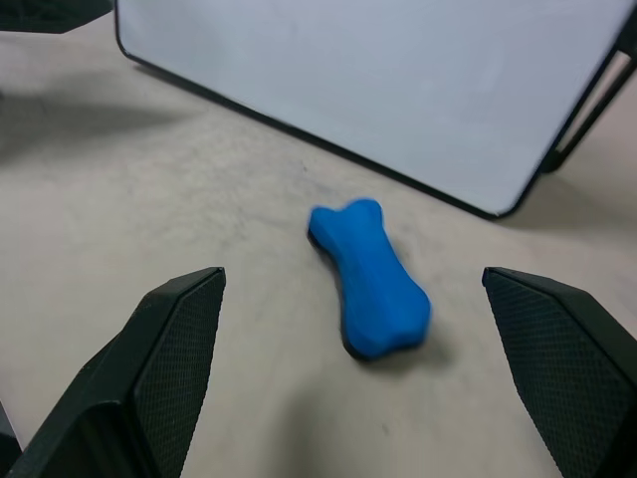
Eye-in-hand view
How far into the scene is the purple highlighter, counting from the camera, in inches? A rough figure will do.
There isn't a purple highlighter in this view.

i need the depth for the eraser
I need it in inches. A rough figure will do.
6 inches

